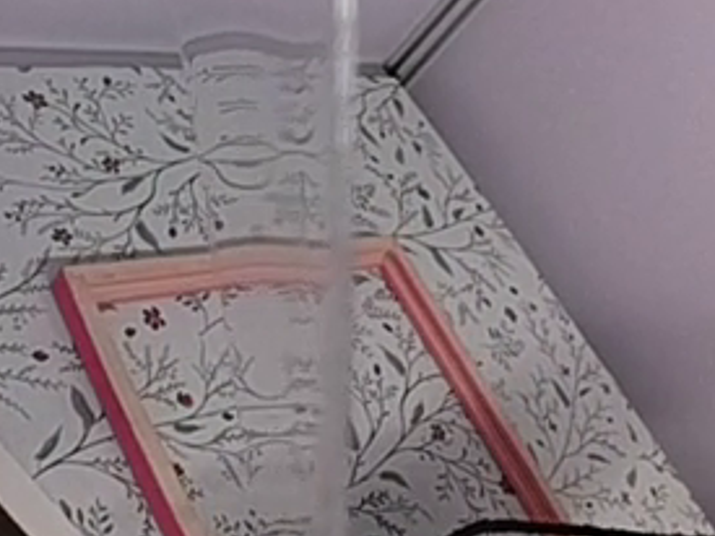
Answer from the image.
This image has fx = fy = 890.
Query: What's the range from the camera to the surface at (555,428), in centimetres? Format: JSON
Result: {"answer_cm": 78.4}
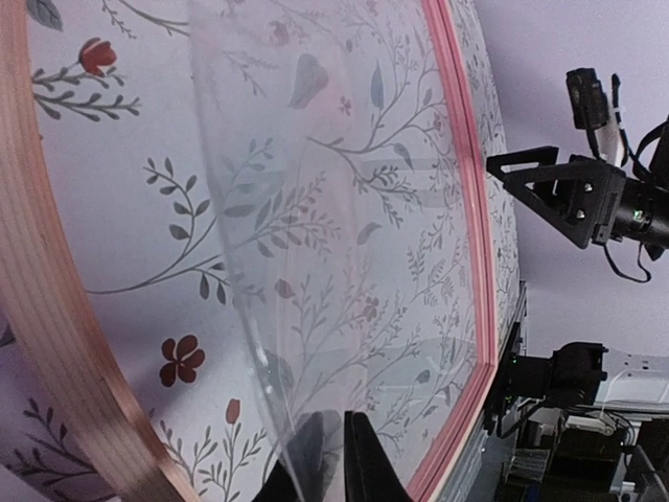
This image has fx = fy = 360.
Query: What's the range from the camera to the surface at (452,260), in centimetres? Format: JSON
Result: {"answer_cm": 27.4}
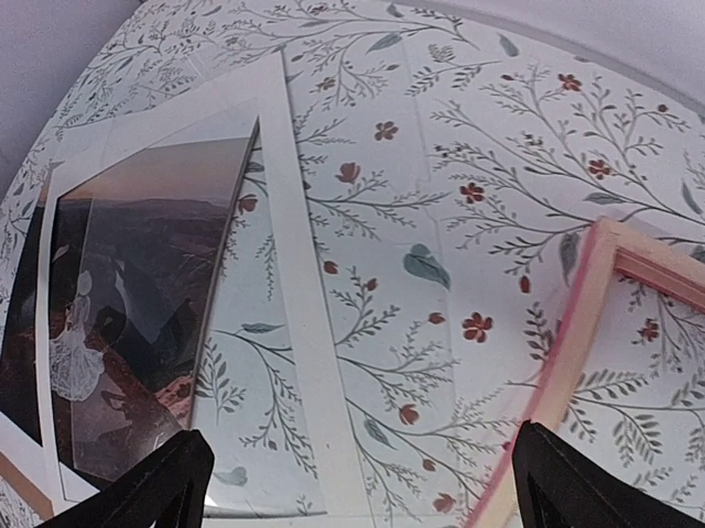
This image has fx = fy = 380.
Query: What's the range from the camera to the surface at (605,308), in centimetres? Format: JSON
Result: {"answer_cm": 18.0}
